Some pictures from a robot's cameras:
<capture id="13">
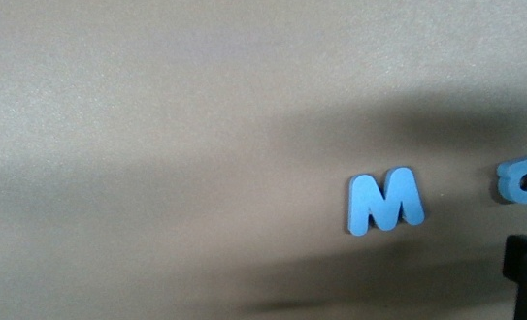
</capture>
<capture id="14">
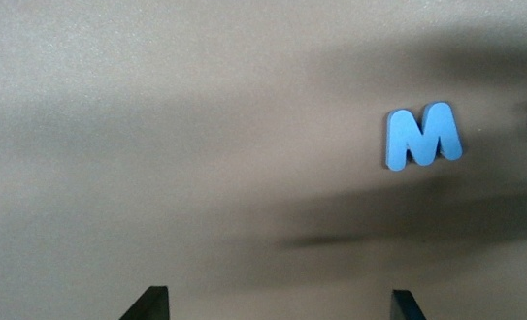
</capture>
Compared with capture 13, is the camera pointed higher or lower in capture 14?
Lower
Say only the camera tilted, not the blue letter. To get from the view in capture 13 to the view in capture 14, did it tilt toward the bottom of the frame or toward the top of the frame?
Toward the bottom of the frame
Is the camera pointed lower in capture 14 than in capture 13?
Yes
